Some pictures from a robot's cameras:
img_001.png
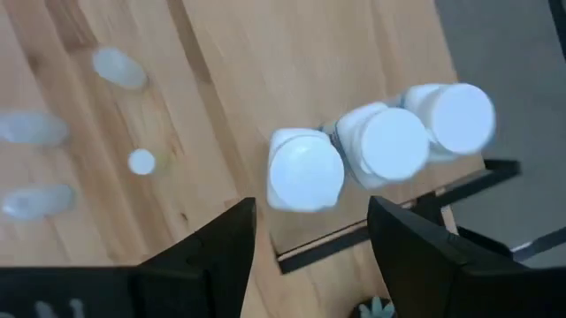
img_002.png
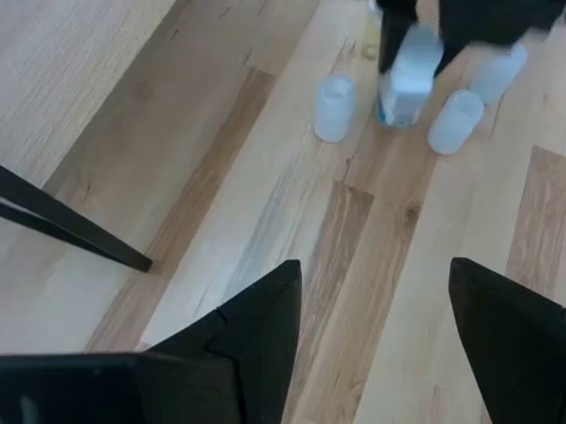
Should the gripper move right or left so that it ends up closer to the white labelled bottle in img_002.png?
Right.
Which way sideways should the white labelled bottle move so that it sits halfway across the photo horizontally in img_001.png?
Right.
